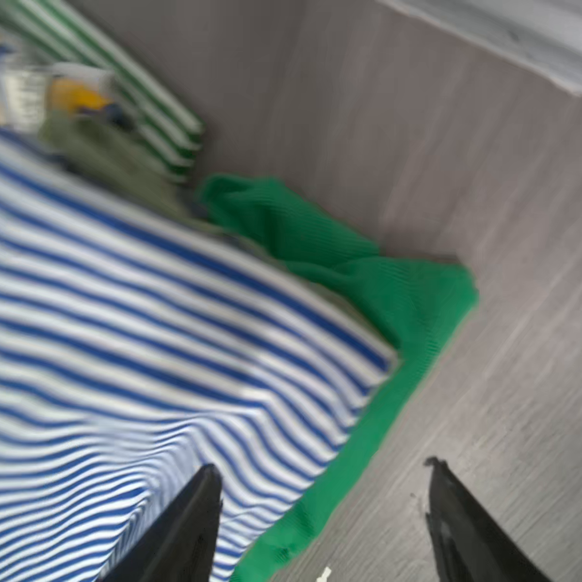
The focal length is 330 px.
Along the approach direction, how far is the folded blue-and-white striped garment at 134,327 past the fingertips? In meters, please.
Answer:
About 0.036 meters
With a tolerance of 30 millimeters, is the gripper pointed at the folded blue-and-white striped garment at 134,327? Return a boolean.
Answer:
False
